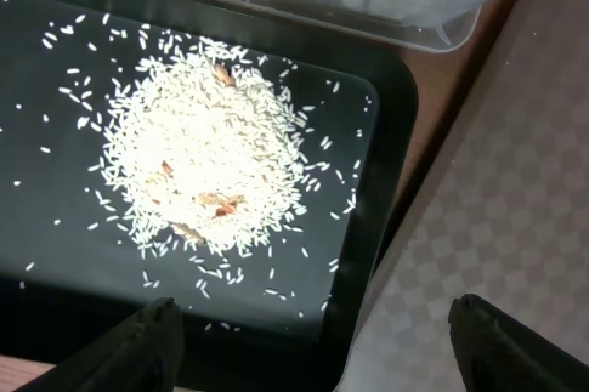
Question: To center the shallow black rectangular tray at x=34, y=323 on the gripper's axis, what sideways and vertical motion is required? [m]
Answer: Move 0.16 metres to the left and 0.10 metres down.

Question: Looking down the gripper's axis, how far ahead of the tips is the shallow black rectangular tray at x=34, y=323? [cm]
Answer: Close to 9 centimetres.

